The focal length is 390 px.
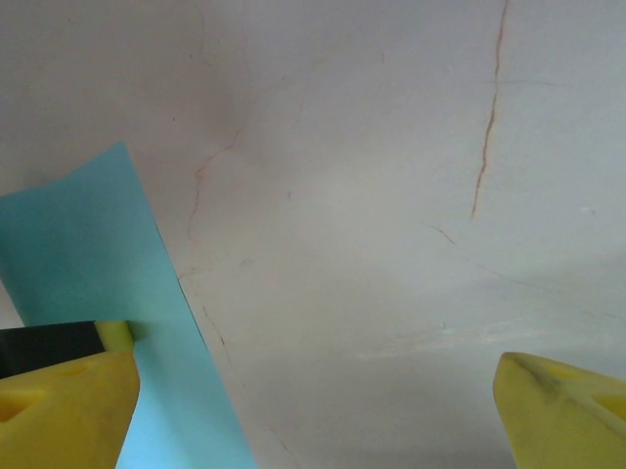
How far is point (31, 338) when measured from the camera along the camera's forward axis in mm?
153

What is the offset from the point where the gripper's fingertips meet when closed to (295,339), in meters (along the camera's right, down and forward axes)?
(-0.007, 0.008, 0.060)

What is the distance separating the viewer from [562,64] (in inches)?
3.50

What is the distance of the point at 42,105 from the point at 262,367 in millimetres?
169

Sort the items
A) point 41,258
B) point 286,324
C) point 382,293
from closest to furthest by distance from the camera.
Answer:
point 382,293, point 286,324, point 41,258

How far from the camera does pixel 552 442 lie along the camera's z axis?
0.07 meters

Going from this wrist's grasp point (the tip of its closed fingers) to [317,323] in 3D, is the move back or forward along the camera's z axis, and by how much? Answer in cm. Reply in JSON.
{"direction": "forward", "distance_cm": 5.2}

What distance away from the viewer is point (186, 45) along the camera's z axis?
0.453ft

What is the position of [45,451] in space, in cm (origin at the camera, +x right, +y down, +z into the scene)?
(-4.5, 3.7, 6.5)

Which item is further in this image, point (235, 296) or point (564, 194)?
point (235, 296)

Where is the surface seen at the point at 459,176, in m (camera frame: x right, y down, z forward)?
(0.041, -0.016, 0.107)

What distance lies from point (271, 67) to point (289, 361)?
11.2 cm

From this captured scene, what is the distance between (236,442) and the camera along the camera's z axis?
0.634 feet

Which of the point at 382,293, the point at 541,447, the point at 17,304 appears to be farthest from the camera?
the point at 17,304

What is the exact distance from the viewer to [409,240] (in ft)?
0.39

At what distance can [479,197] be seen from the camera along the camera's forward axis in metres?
0.11

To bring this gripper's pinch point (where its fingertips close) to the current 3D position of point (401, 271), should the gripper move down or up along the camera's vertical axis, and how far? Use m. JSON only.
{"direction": "up", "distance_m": 0.022}

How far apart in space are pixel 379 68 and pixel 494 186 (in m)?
0.05

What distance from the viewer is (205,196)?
0.15 m

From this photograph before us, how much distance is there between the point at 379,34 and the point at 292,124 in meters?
0.04

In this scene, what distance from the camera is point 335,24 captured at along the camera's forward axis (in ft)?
0.36

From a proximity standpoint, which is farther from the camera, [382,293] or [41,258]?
[41,258]

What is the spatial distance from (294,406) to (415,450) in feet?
0.17

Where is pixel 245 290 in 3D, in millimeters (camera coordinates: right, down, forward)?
(-27, 23, 159)

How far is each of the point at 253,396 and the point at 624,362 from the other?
139 millimetres

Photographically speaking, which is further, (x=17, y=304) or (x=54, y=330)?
(x=17, y=304)

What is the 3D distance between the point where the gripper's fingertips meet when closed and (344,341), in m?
0.05
